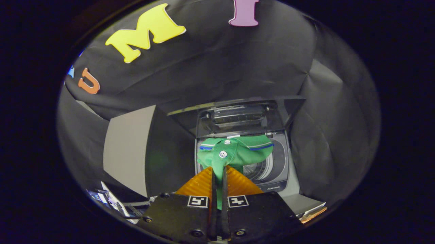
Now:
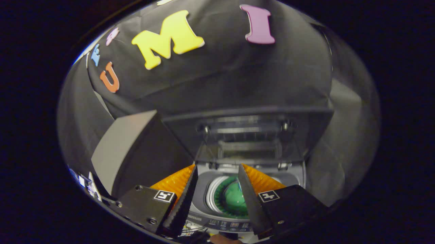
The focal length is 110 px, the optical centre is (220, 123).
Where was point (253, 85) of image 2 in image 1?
[235, 63]
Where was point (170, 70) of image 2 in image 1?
[151, 59]
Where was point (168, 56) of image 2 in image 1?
[147, 47]
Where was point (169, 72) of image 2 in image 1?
[151, 61]
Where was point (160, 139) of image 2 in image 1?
[165, 128]
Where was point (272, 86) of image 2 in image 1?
[253, 63]
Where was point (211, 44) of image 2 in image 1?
[193, 31]
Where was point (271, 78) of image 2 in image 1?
[253, 56]
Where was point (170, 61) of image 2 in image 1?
[151, 51]
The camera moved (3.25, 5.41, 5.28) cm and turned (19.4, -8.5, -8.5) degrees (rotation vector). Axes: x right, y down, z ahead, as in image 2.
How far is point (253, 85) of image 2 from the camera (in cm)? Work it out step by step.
Match in image 1: (235, 63)
Lens distortion: too large to triangulate
Depth by eye ≈ 51.9 cm
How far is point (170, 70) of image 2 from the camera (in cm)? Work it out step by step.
Match in image 1: (151, 59)
Lens distortion: too large to triangulate
Depth by eye ≈ 44.4 cm
